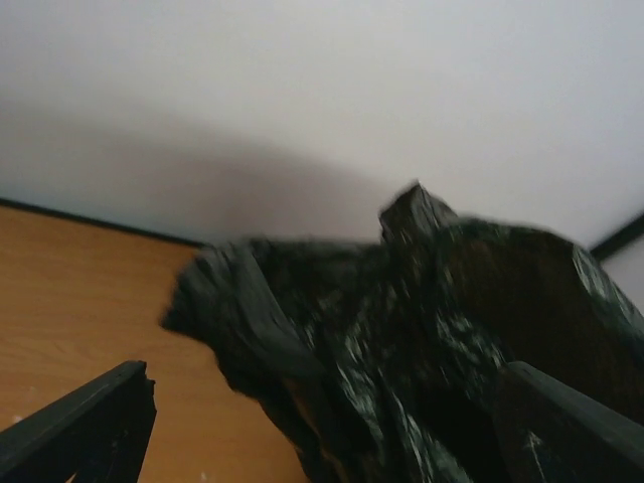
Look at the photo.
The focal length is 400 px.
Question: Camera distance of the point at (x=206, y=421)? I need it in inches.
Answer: It's about 19.5 in away.

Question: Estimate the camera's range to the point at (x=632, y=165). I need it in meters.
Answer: Close to 0.643 m.

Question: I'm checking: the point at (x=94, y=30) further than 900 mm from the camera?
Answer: No.

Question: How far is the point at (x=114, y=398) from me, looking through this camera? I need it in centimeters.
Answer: It's roughly 7.6 cm from the lens.

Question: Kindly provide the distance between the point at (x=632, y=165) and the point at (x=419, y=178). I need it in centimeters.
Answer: Just about 36.0 cm.

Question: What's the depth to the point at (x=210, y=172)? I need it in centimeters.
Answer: About 58.1 cm from the camera.

